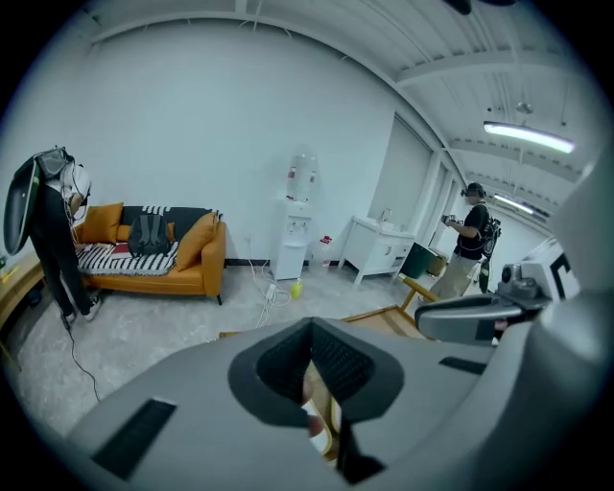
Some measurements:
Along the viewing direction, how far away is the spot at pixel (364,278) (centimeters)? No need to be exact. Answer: approx. 202 centimeters
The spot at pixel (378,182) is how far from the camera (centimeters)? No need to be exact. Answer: approx. 188 centimeters
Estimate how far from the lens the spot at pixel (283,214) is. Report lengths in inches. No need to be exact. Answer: approx. 52 inches
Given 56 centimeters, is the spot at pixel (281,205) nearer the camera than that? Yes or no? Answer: no
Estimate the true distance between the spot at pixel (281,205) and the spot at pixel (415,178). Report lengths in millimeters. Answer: approx. 2592 millimeters
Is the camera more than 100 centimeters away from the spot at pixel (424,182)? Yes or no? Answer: yes
